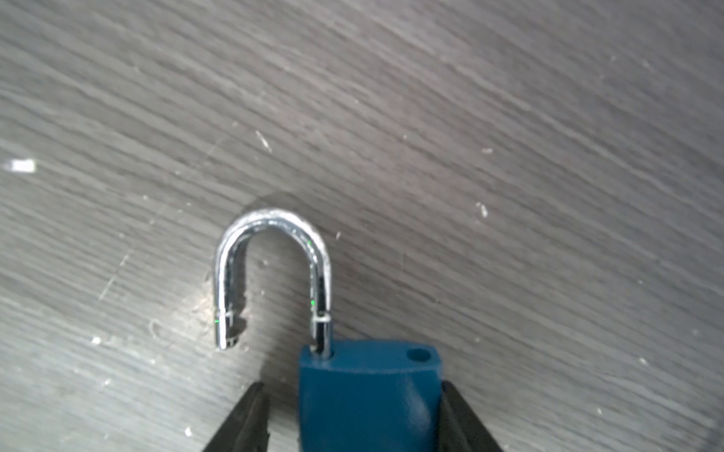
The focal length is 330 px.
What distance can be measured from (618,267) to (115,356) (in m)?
0.15

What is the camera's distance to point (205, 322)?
9.3 centimetres

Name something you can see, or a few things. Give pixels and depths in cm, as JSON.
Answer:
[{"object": "grey wood-grain table", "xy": [411, 62], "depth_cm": 8.3}, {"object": "blue padlock", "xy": [368, 417], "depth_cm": 8.4}]

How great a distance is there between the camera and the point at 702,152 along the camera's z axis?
0.09 metres

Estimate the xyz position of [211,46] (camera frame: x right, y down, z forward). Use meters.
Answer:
(-0.037, -0.042, 0.079)

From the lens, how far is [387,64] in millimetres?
83

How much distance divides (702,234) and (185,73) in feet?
0.48

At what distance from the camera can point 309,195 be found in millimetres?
88

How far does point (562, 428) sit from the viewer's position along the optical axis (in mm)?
109

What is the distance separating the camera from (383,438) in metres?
0.09

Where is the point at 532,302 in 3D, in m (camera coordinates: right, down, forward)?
(0.049, 0.021, 0.099)

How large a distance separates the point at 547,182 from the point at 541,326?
40 millimetres

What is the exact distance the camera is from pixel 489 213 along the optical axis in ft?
0.30

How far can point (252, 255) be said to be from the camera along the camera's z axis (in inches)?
3.54

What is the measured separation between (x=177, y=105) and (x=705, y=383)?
173mm

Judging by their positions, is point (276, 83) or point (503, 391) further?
point (503, 391)

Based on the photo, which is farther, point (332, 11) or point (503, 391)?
point (503, 391)
